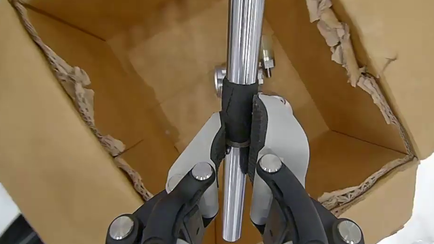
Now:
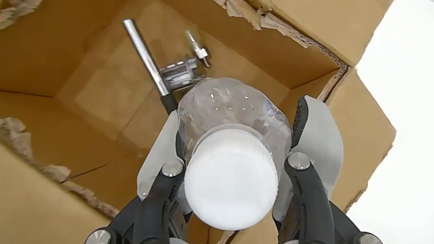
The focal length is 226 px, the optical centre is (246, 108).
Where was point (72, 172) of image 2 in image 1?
[125, 149]
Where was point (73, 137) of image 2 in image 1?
[120, 99]
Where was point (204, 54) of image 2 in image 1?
[270, 65]
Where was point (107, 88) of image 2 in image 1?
[162, 55]
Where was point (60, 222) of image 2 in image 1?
[98, 197]
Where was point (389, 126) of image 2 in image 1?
[410, 209]
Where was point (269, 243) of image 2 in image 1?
out of view
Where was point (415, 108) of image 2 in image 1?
[422, 188]
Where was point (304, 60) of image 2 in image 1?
[373, 126]
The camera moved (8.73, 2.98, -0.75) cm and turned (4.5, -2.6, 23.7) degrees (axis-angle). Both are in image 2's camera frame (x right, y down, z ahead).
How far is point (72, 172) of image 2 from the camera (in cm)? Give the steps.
In image 1: (125, 149)
Lens distortion: small
With the camera's turn undone = (125, 149) rotated by (-4.5, 2.6, -23.7) degrees = (165, 210)
Parallax in x = 165 − 72 = 93 px
Pixels from centre = 165 − 246 = -81 px
Depth = (focal length × move right − pixels from centre × move ahead) / parallax = (226 × 8.73 − (-81) × (-0.75)) / 93 = (1972.98 − 60.75) / 93 = 1912.23 / 93 = 20.6 cm
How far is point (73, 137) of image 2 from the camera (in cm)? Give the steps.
In image 1: (120, 99)
Lens distortion: small
With the camera's turn undone = (120, 99) rotated by (-4.5, 2.6, -23.7) degrees = (142, 165)
Parallax in x = 142 − 73 = 69 px
Pixels from centre = 142 − 246 = -104 px
Depth = (focal length × move right − pixels from centre × move ahead) / parallax = (226 × 8.73 − (-104) × (-0.75)) / 69 = (1972.98 − 78) / 69 = 1894.98 / 69 = 27.5 cm
